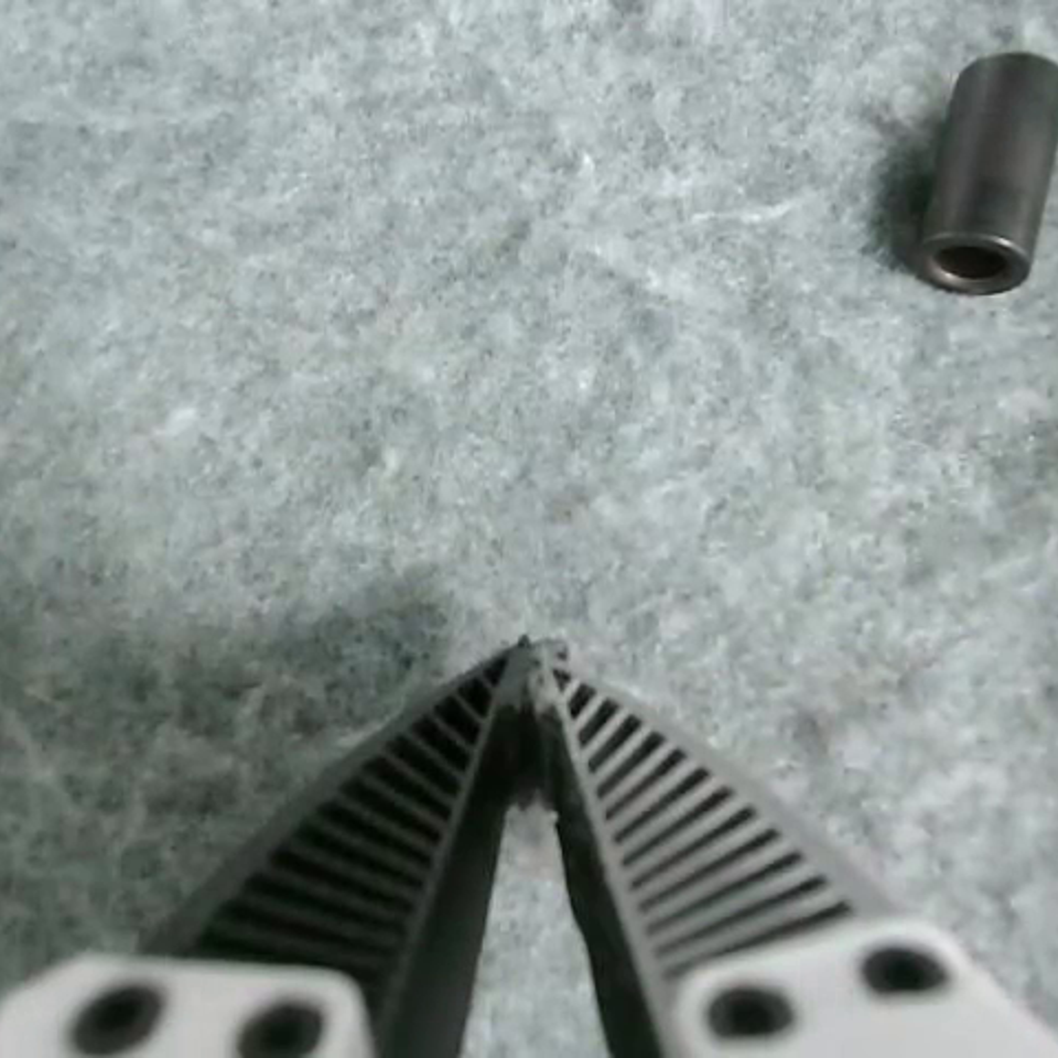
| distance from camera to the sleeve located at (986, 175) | 0.151 m |
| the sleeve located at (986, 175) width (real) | 0.017 m |
